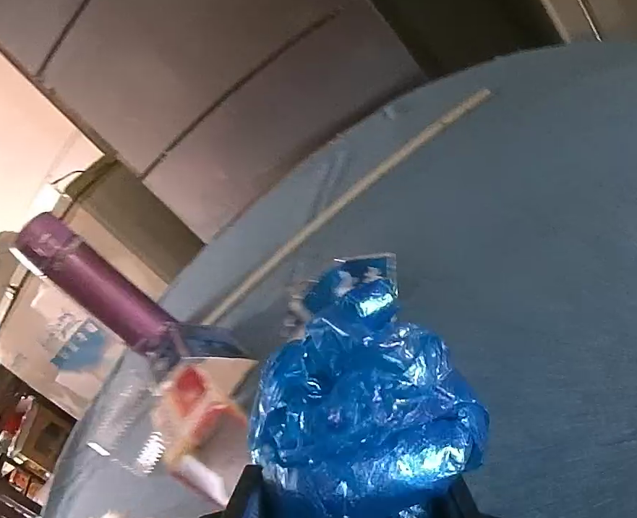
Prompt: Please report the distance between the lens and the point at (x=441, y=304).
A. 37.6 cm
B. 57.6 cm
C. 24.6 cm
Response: C

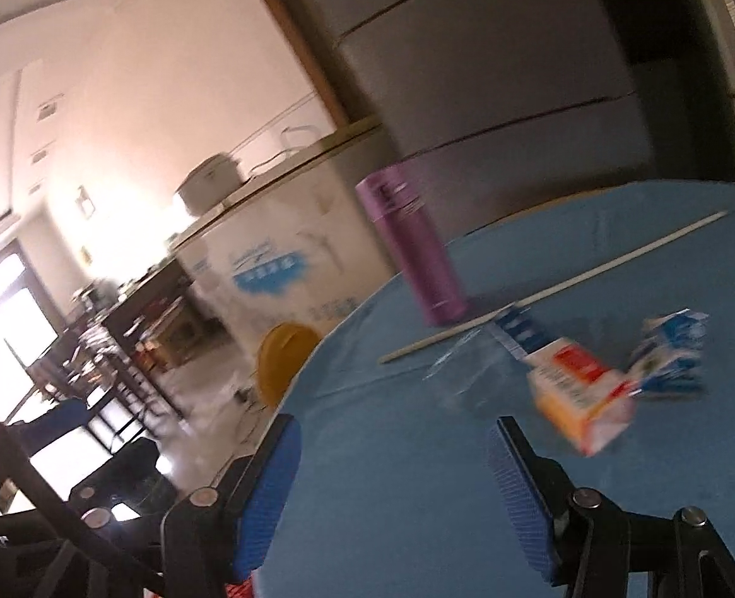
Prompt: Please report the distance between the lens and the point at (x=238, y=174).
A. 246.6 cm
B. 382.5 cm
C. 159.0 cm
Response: C

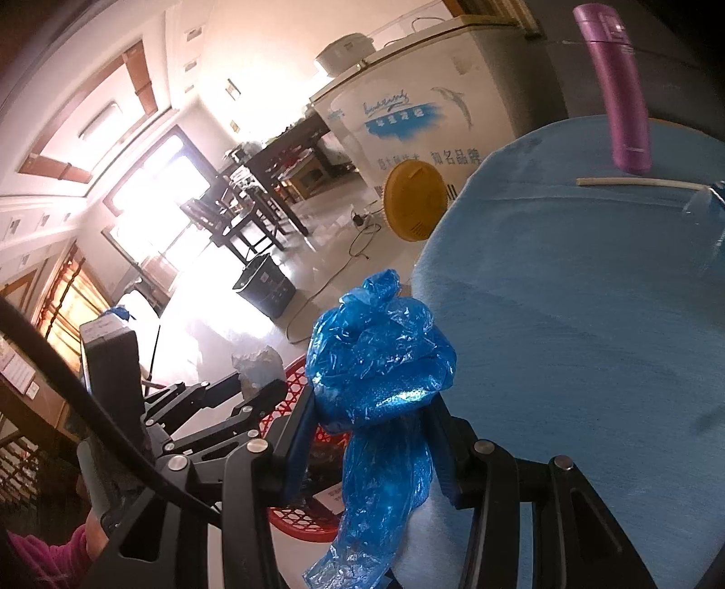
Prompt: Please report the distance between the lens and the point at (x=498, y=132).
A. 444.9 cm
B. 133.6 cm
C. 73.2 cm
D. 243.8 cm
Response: C

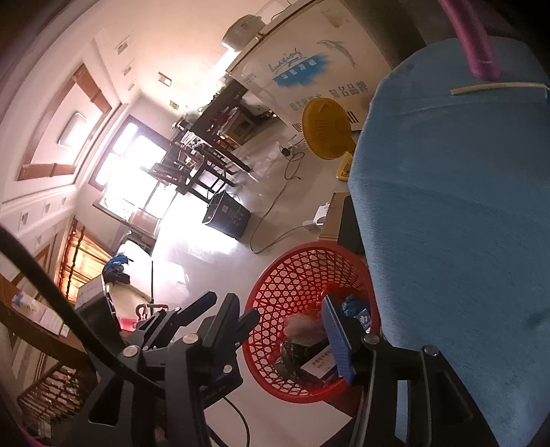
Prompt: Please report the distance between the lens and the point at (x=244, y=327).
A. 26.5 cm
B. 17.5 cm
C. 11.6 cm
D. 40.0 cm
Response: B

